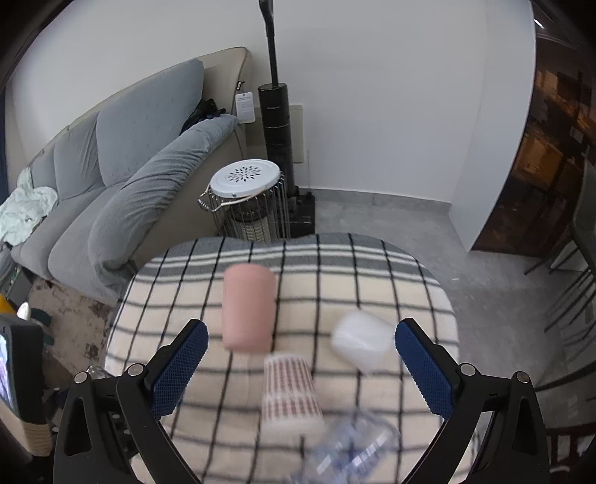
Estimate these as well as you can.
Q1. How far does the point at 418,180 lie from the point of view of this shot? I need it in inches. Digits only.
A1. 44

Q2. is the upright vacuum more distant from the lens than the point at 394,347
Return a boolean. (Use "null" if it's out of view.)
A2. true

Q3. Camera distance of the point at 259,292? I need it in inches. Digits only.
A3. 11

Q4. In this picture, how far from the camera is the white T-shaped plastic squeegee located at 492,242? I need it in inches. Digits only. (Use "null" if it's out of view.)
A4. null

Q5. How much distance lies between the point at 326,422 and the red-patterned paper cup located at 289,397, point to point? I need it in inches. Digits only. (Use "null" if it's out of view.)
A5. 3

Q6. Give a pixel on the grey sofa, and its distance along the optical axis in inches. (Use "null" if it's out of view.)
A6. 112,179, 34 inches

